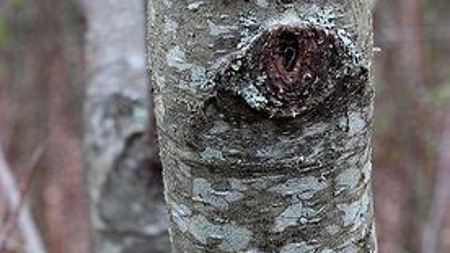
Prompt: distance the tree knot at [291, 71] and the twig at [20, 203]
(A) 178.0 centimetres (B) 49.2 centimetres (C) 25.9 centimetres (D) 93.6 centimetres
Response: (C)

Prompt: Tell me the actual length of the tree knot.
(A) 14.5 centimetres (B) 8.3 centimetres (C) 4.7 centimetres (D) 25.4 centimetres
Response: (C)

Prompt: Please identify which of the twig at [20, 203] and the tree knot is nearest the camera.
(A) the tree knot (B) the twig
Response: (A)

